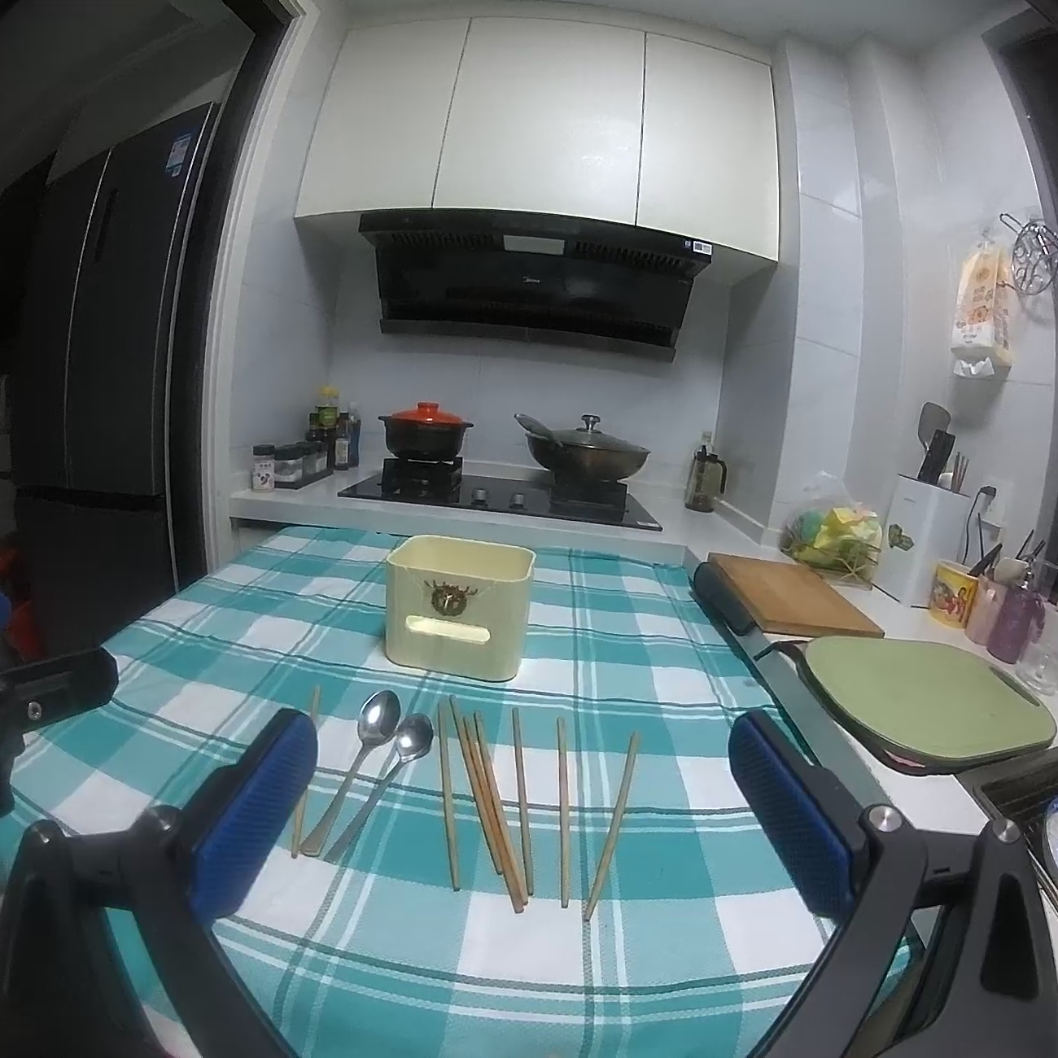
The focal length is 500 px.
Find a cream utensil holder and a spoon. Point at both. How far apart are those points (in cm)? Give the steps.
Cream utensil holder: at (454, 596), depth ≈ 52.9 cm
Spoon: at (377, 721), depth ≈ 43.6 cm
Offset in the image plane ≈ 12.8 cm
Depth offset = 52.9 - 43.6 = 9.3 cm
Straight-line distance = √(offset in the image plane² + depth offset²) = √(12.8² + 9.3²) = 15.8 cm
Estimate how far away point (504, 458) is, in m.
1.548
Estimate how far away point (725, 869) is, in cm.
31.1
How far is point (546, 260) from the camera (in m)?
1.168
